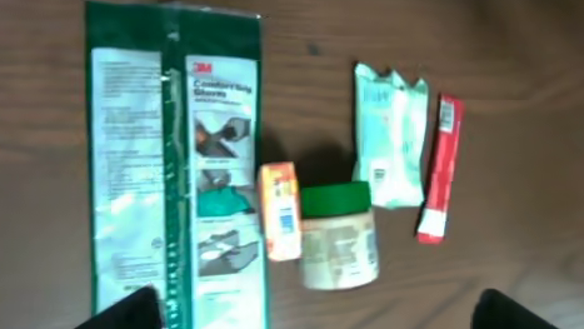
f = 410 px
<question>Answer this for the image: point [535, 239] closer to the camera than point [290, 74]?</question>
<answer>No.</answer>
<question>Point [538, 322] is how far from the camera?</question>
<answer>It's about 7.2cm away.</answer>
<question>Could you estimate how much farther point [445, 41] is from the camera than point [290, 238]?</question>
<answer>Around 11.8cm, I think.</answer>
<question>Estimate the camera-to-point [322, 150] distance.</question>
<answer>Around 38.3cm.</answer>
